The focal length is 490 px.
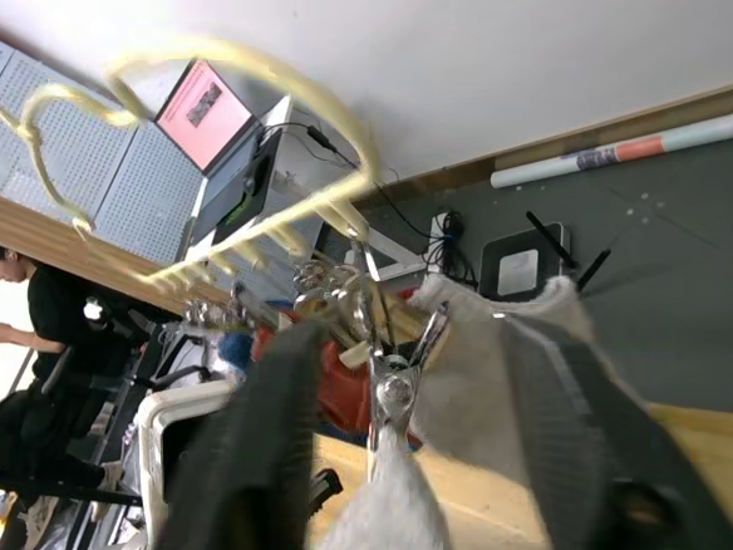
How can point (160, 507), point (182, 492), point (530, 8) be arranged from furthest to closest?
point (530, 8) → point (160, 507) → point (182, 492)

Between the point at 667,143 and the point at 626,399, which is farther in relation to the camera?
the point at 667,143

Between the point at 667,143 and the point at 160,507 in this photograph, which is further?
the point at 667,143

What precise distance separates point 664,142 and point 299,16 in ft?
2.789

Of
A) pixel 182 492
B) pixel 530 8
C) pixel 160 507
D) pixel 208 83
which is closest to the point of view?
pixel 182 492

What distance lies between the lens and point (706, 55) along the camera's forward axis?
0.877 meters

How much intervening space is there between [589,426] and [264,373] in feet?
0.158

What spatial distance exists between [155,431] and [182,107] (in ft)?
4.165

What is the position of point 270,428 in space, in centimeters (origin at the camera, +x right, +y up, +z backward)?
(-1.3, -2.1, -6.7)

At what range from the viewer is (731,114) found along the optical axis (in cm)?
98.9

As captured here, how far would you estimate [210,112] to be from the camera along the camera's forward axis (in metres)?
1.266

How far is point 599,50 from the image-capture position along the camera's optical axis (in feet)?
3.013

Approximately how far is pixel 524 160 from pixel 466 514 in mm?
1113

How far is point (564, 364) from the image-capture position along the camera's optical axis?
0.076 meters

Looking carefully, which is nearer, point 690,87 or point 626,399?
point 626,399

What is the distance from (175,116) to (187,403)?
1.292m

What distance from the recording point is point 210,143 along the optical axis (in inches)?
52.06

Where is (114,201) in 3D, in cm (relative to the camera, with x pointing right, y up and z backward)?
(-81.2, 23.7, -157.9)

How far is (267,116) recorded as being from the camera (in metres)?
1.294

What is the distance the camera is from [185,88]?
4.152ft

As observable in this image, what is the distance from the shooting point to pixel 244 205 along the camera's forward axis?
1143mm

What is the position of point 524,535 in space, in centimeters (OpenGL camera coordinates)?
(10.3, -17.1, -31.7)
